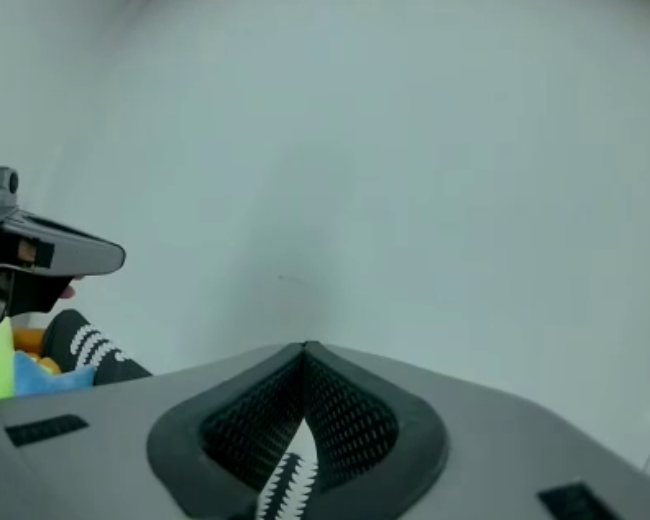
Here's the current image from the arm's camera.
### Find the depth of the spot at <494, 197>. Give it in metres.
0.437

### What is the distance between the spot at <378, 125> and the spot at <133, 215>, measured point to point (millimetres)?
755

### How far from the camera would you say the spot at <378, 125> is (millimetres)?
505

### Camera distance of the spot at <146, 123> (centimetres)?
69.2

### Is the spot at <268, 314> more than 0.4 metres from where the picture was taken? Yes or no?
yes

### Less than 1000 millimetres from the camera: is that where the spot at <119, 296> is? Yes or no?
yes

